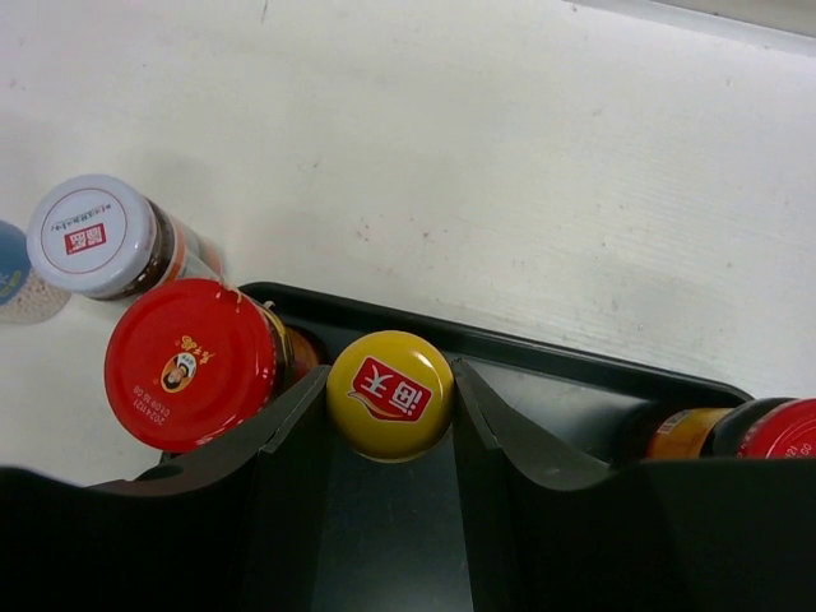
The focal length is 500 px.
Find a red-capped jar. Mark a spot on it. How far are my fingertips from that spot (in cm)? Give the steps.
Where the fingertips would meet: at (393, 375), depth: about 14.9 cm
Red-capped jar: at (199, 356), depth: about 18.6 cm
Ahead = object depth - fingertip depth = 18.6 - 14.9 = 3.7 cm
Right of the fingertips: about -7.3 cm
Down from the fingertips: about -0.2 cm
Straight-line distance = sqrt(ahead^2 + right^2 + down^2) = sqrt(3.7^2 + (-7.3)^2 + (-0.2)^2) = 8.2 cm
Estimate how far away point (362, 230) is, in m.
0.34
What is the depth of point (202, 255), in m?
0.30
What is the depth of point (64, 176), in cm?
35.8
